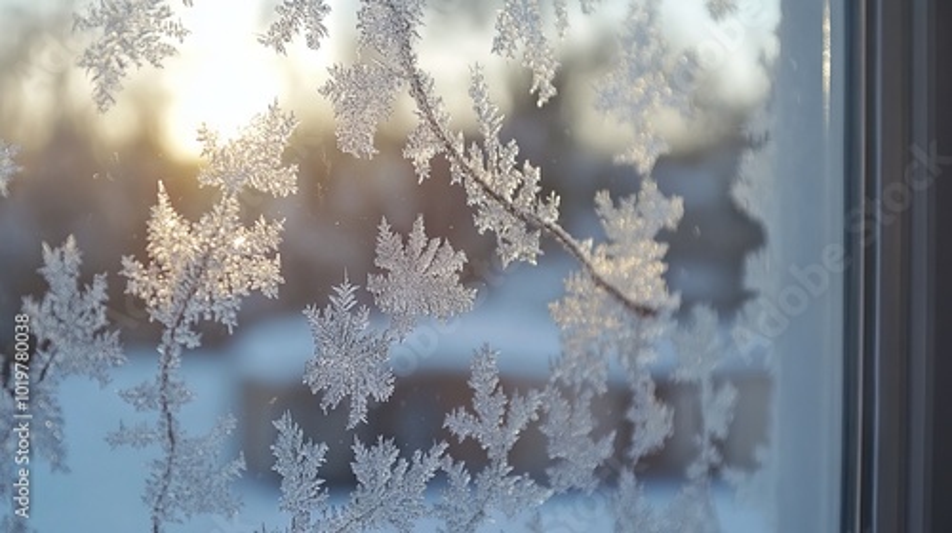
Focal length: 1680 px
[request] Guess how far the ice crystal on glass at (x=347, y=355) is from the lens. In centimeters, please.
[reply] Measured from the camera, the ice crystal on glass at (x=347, y=355) is 34.7 centimeters away.
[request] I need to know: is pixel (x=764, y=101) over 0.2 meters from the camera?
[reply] yes
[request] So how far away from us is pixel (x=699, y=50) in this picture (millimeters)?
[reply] The depth of pixel (x=699, y=50) is 357 millimeters.
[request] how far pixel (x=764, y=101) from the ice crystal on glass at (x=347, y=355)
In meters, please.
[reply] Between pixel (x=764, y=101) and the ice crystal on glass at (x=347, y=355), the distance is 0.105 meters.
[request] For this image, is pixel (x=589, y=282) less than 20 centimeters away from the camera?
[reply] no
